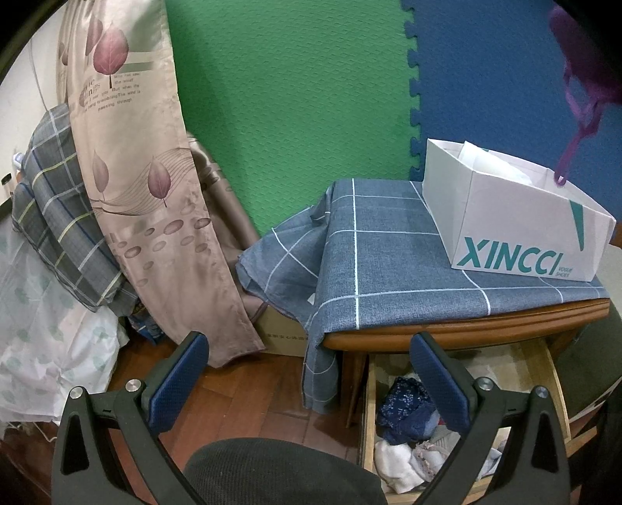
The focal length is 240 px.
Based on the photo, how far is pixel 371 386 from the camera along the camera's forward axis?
0.288 m

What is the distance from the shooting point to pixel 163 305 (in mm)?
495

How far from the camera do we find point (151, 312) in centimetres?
48.4

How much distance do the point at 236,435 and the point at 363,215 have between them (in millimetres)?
612

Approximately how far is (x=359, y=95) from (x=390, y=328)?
0.495 metres

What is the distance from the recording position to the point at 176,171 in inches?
17.67

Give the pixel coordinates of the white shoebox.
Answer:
(517,229)

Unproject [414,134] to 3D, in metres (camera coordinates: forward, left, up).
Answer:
(0.455, -0.242, 0.300)

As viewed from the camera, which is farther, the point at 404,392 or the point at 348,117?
the point at 348,117

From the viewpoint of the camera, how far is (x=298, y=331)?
0.598 metres

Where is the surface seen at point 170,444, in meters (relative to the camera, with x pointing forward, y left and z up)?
(0.449, 0.399, -0.515)

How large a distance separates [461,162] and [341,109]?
0.373 meters

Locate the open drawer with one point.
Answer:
(551, 373)

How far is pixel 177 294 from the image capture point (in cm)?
51.0

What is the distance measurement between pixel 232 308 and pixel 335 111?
0.530 meters

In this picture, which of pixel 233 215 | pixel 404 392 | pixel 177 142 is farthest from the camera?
pixel 233 215

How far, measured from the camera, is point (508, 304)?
16.8 centimetres

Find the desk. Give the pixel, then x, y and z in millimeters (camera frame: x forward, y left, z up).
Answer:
(459,330), at (179, -134, -59)

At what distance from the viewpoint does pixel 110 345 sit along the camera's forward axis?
584 millimetres

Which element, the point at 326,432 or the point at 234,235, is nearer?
the point at 326,432
